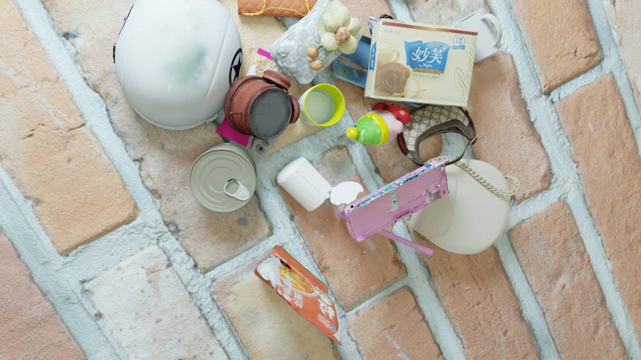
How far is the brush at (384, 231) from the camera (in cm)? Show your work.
Opposite edges: (337, 212), (431, 255)
True size across the line of sight ≈ 22.4 cm
Apparent size = sqrt((431 - 337)^2 + (255 - 212)^2) = 103 px
Focal length ≈ 460 px
Distance = focal length * true size / apparent size = 460 * 22.4 / 103 = 100.0 cm
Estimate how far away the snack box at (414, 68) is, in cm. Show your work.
Opposite edges: (369, 55), (473, 69)
True size across the line of sight ≈ 21.0 cm
Apparent size = sqrt((473 - 369)^2 + (69 - 55)^2) = 105 px
Distance = focal length * true size / apparent size = 460 * 21.0 / 105 = 92.0 cm
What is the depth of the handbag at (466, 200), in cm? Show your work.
Opposite edges: (495, 167), (438, 246)
True size across the line of sight ≈ 21.9 cm
Apparent size = sqrt((495 - 438)^2 + (246 - 167)^2) = 97 px
Distance = focal length * true size / apparent size = 460 * 21.9 / 97 = 103.9 cm
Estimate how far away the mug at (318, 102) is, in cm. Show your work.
Opposite edges: (299, 105), (345, 105)
True size across the line of sight ≈ 9.3 cm
Apparent size = 345 - 299 = 46 px
Distance = focal length * true size / apparent size = 460 * 9.3 / 46 = 93.0 cm
